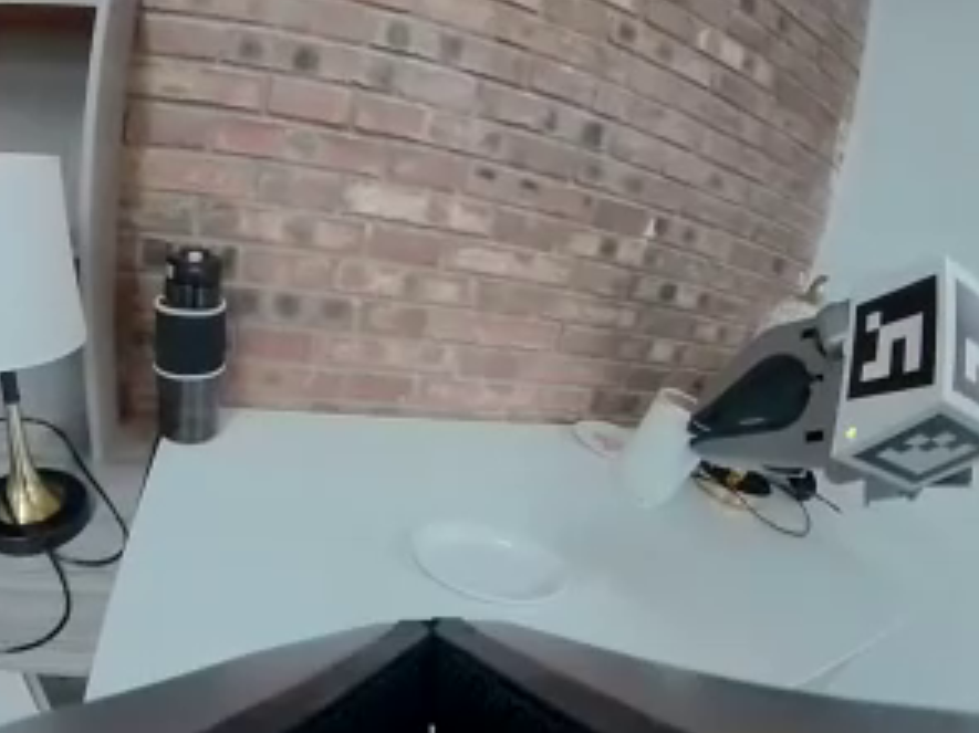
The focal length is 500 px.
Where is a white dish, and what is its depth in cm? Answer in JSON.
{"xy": [472, 558], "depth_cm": 54.2}
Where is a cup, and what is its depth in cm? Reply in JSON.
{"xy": [655, 459], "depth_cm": 34.3}
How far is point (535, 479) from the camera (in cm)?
74.4
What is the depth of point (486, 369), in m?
0.86
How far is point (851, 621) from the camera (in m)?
0.52
